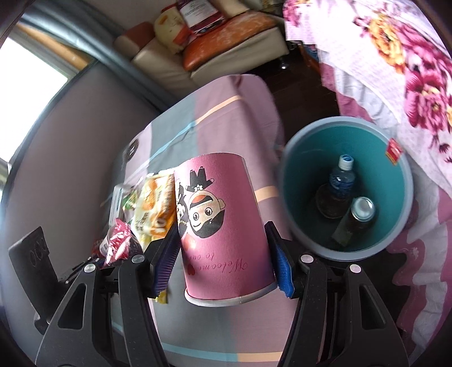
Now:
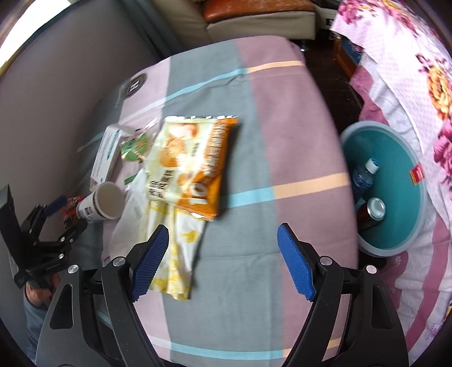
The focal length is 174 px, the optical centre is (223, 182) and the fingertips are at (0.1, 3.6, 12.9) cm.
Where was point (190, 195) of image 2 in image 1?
[155, 227]
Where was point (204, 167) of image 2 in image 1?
[163, 207]
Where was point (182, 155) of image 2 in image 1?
[153, 201]
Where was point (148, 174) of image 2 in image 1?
[135, 217]
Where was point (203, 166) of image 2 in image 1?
[162, 206]
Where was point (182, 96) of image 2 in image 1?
[158, 156]
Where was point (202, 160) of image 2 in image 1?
[162, 202]
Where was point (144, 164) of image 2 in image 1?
[134, 211]
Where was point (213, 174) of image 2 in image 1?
[168, 210]
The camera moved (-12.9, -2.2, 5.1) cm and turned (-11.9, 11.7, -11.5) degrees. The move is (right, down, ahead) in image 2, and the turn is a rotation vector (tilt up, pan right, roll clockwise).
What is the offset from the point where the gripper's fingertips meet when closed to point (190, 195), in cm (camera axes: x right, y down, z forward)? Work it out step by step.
Match in image 1: (155, 227)
Lens distortion: too large to triangulate
Estimated depth ≈ 18.2 cm
Right of the camera = (x − centre x) × depth ÷ focal length = (190 − 223) × 18.2 ÷ 174 = -3.5 cm
Down from the camera = (y − centre y) × depth ÷ focal length = (195 − 182) × 18.2 ÷ 174 = 1.4 cm
From the fingertips = (right, down, depth) − fingertips = (-3.5, 1.4, 18.2) − (0.1, 3.6, 12.9) = (-3.6, -2.2, 5.3) cm
Between the fingers? no
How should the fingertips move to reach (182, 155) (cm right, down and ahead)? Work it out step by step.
Match in image 1: (153, 201)
Lens distortion: too large to triangulate
Estimated depth ≈ 20.6 cm
Right of the camera ≈ -5.0 cm
Down from the camera ≈ -3.3 cm
From the fingertips = (right, down, depth) − fingertips = (-5.0, -3.3, 20.6) − (0.1, 3.6, 12.9) = (-5.1, -6.9, 7.7) cm
Between the fingers? no
